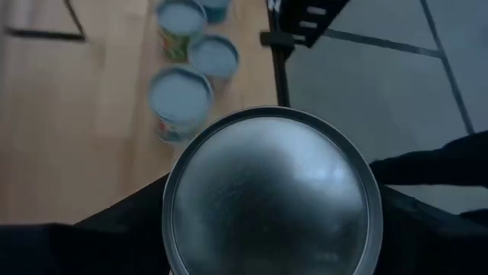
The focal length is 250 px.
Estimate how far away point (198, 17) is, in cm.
32.5
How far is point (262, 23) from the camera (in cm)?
42.3
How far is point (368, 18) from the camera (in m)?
1.81
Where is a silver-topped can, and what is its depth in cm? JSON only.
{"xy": [212, 50], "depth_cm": 31.4}
